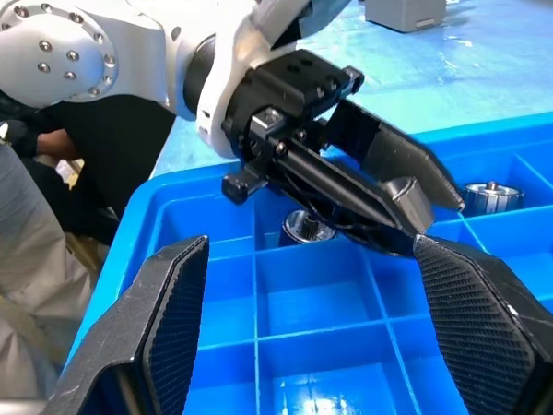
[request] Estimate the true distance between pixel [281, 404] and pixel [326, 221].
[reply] About 0.080 m.
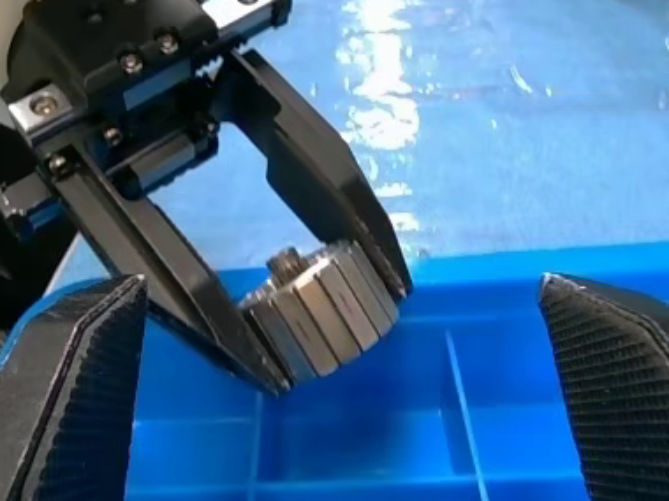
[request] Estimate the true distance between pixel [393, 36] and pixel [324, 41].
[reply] About 0.050 m.
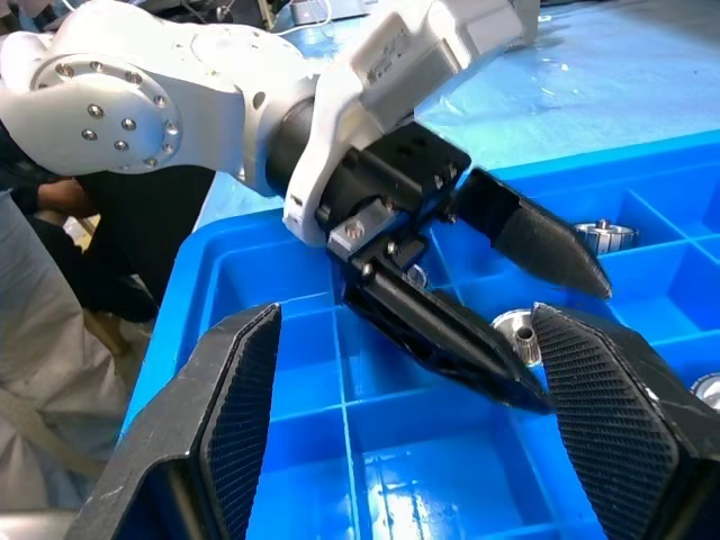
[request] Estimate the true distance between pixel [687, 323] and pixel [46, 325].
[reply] About 0.836 m.
